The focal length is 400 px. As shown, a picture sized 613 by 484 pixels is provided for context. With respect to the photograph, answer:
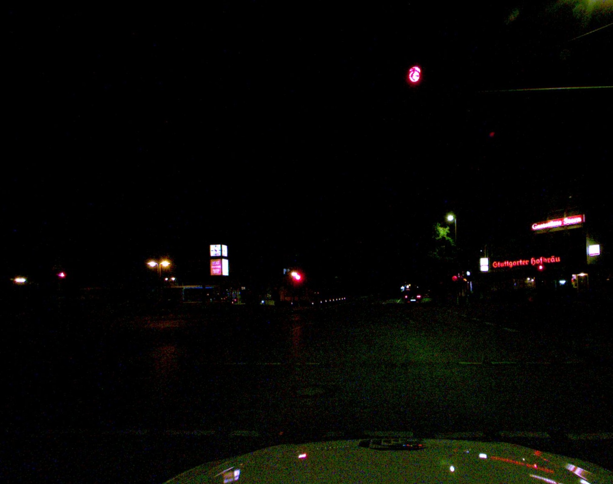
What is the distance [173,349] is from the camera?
12.1 m

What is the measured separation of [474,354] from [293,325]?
1094 centimetres

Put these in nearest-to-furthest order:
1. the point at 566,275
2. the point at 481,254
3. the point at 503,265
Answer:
the point at 566,275 → the point at 503,265 → the point at 481,254

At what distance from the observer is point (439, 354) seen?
28.8ft

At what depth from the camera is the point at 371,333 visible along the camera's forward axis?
13.6 metres

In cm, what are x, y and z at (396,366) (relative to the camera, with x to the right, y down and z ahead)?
(177, 241, 758)

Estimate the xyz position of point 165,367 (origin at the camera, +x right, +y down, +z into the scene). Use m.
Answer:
(-2.82, 2.55, 8.70)

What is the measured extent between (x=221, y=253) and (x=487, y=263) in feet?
84.2

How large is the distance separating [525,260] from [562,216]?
5.01 m

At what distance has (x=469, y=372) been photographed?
6.61 meters

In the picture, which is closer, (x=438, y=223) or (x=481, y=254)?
(x=438, y=223)

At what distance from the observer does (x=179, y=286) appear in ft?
175

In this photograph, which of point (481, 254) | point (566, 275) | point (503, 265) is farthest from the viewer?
point (481, 254)

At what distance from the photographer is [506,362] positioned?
290 inches

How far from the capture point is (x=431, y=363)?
764cm

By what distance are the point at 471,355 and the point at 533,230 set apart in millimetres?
30445

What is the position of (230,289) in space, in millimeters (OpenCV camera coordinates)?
(-9601, 6216, 55570)

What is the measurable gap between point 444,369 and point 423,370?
40 cm

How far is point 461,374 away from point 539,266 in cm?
2568

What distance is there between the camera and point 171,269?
31859 millimetres

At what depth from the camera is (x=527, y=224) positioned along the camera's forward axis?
34353 mm

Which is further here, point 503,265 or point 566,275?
point 503,265
